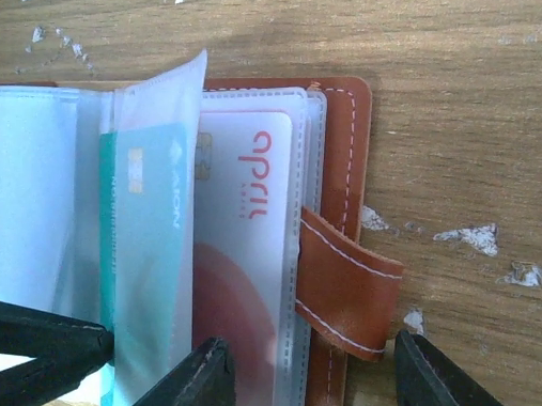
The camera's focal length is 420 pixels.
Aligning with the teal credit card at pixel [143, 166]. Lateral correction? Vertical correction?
41 mm to the left; 38 mm up

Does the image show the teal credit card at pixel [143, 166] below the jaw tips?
no

